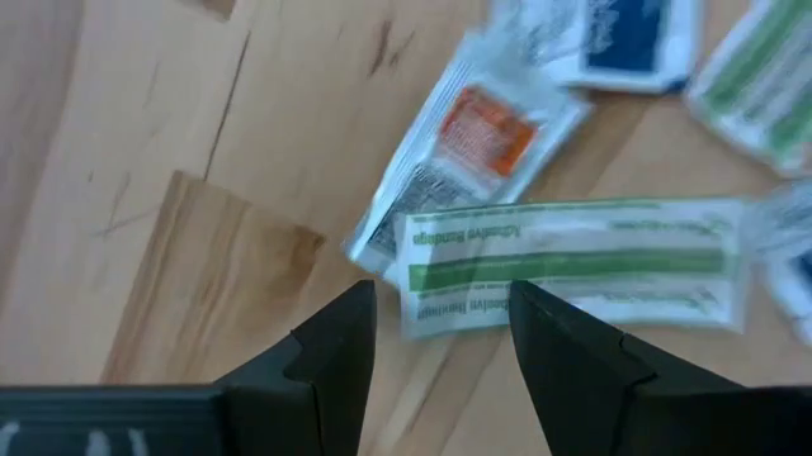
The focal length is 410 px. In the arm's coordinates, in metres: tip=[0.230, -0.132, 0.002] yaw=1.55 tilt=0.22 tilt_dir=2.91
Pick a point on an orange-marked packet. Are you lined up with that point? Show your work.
Orange-marked packet: at (463, 145)
Going straight down, the gripper lands at: (441, 292)
Error right in the picture ≈ 0.005 m
Error up in the picture ≈ 0.042 m
Picture right, in the arm's axes = (cos(yaw), sin(yaw)) = (cos(1.55), sin(1.55)) = (0.021, 1.000)
Picture up, in the arm's axes = (-sin(yaw), cos(yaw)) = (-1.000, 0.021)
Move = error right × picture right + error up × picture up = 0.005 × (0.021, 1.000) + 0.042 × (-1.000, 0.021) = (-0.042, 0.006) m
Goal = tip + move = (0.230, -0.132) + (-0.042, 0.006) = (0.188, -0.126) m
Length of the move = √((-0.042)² + 0.006²) = 0.042 m
Lined up (within 0.02 m)? 0.042 ≥ 0.02, so no
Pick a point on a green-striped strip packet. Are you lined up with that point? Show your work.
Green-striped strip packet: at (572, 264)
Going straight down, the gripper lands at: (441, 292)
Error right in the picture ≈ 0.038 m
Error up in the picture ≈ 0.009 m
Picture right, in the arm's axes = (cos(yaw), sin(yaw)) = (cos(1.55), sin(1.55)) = (0.021, 1.000)
Picture up, in the arm's axes = (-sin(yaw), cos(yaw)) = (-1.000, 0.021)
Move = error right × picture right + error up × picture up = 0.038 × (0.021, 1.000) + 0.009 × (-1.000, 0.021) = (-0.008, 0.038) m
Goal = tip + move = (0.230, -0.132) + (-0.008, 0.038) = (0.222, -0.094) m
Length of the move = √((-0.008)² + 0.038²) = 0.039 m
Lined up (within 0.02 m)? 0.039 ≥ 0.02, so no
